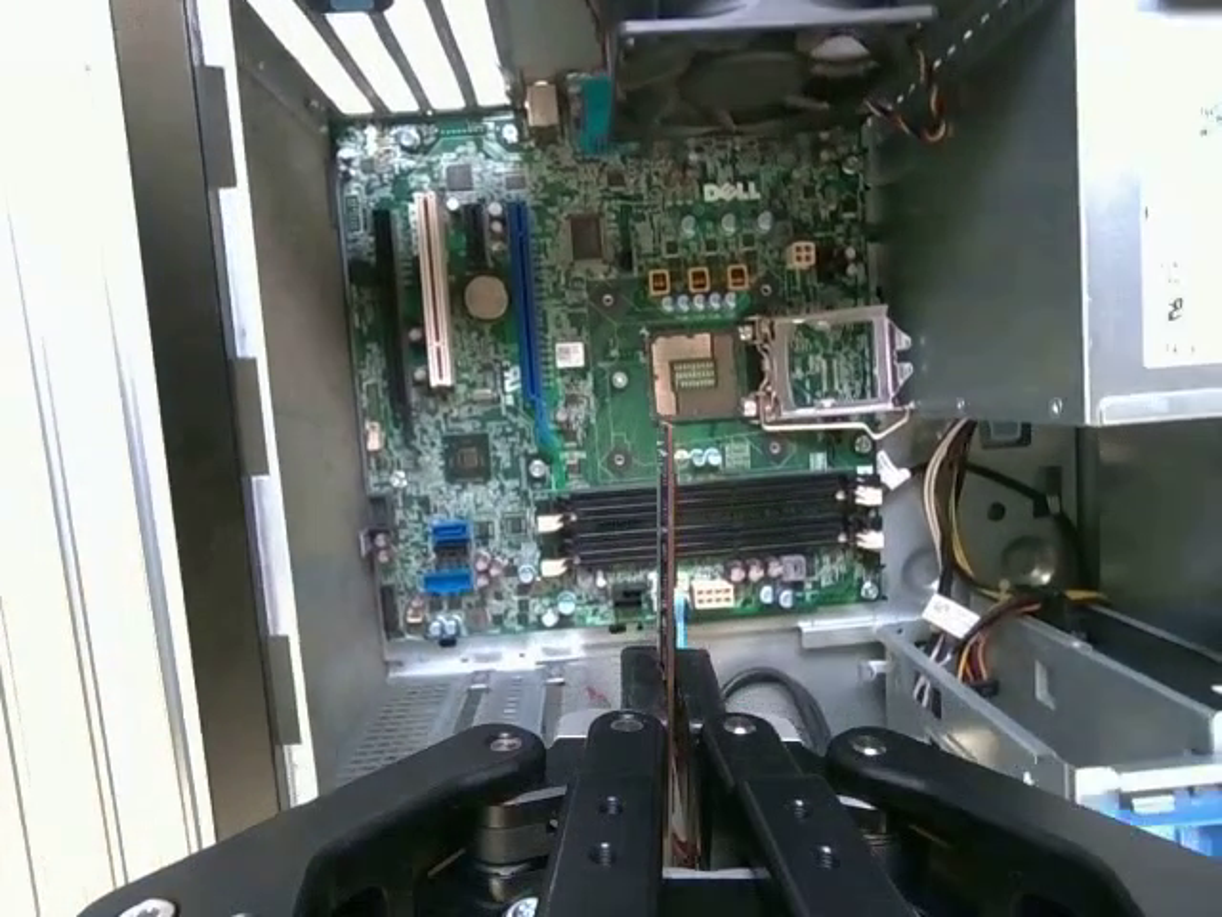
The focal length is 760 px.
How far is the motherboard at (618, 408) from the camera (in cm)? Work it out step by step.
Actual size ~ 22.8 cm
Edge pixels: (601, 149), (633, 627)
Size in pixels = sqrt((633 - 601)**2 + (627 - 149)**2) = 479 px
Depth = focal length * actual size / size in pixels = 760 * 22.8 / 479 = 36.2 cm
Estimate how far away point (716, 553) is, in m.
0.362
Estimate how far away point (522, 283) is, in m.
0.345
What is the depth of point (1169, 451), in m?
0.312
